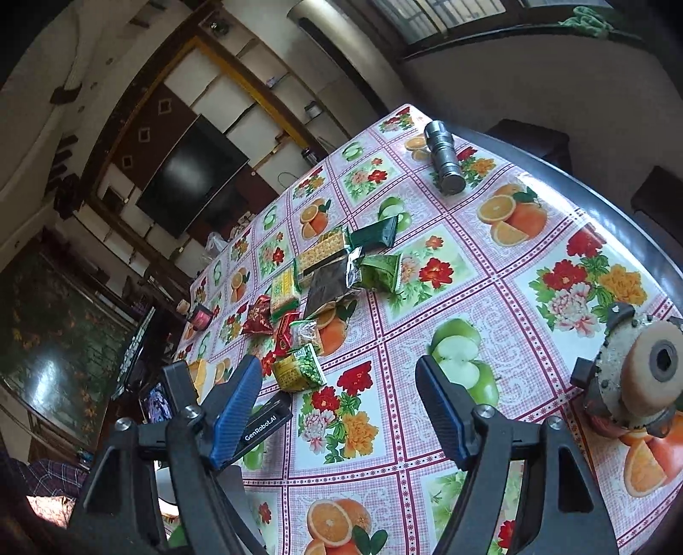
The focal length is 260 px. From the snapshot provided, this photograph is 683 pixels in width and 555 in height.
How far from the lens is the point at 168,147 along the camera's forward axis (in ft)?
6.204

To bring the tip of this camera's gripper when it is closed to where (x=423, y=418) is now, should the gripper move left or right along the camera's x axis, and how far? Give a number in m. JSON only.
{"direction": "right", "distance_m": 0.062}

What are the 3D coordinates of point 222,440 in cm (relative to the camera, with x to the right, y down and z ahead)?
(-3.7, 4.8, 6.8)

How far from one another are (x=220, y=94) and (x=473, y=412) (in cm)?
263.3

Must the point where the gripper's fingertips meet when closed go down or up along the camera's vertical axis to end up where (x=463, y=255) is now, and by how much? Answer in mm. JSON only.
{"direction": "up", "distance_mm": 69}

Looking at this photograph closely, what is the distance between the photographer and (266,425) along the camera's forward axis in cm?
20.0

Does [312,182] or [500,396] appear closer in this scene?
[500,396]

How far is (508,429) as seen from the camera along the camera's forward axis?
6.0 centimetres

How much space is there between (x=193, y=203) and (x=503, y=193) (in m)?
2.689

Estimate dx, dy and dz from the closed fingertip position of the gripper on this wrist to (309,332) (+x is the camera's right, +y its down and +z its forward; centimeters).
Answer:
(-3.5, 1.4, 17.4)

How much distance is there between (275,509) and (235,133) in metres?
2.562

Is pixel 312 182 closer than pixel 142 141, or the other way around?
pixel 312 182

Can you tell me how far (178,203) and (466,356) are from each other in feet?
9.214

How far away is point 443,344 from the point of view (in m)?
0.198

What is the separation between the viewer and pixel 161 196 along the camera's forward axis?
210.9 centimetres

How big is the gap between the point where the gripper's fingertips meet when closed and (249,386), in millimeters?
49

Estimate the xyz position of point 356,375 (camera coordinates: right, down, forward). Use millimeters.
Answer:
(17, 81, 238)

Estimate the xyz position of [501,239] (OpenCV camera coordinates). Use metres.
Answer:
(0.156, -0.047, 0.214)

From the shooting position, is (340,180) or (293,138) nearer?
(340,180)

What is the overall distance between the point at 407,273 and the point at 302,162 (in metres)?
2.320

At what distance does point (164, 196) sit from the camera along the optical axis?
6.933 ft

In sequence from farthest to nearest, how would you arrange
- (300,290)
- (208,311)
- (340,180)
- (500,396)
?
1. (208,311)
2. (340,180)
3. (300,290)
4. (500,396)

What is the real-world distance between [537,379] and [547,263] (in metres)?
0.099

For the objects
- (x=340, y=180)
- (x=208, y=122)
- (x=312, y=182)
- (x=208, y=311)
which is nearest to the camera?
(x=340, y=180)

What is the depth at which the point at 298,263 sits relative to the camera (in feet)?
1.269

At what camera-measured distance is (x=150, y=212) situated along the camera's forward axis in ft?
7.165

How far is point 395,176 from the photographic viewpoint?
0.385 meters
